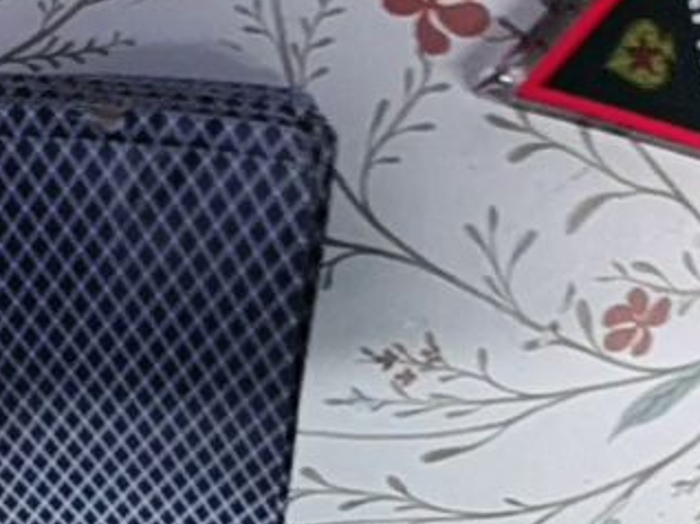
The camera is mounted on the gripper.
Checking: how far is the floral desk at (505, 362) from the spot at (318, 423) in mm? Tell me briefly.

The distance is about 40 mm.

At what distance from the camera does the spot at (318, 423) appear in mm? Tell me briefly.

Its depth is about 149 mm.

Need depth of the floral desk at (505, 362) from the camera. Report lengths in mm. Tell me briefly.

I'd estimate 150 mm.

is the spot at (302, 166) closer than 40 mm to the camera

No

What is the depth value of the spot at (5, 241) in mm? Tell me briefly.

104 mm or so.

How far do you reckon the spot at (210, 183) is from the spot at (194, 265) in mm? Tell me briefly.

Approximately 12 mm.

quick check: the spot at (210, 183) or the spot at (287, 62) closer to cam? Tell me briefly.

The spot at (210, 183) is nearer.

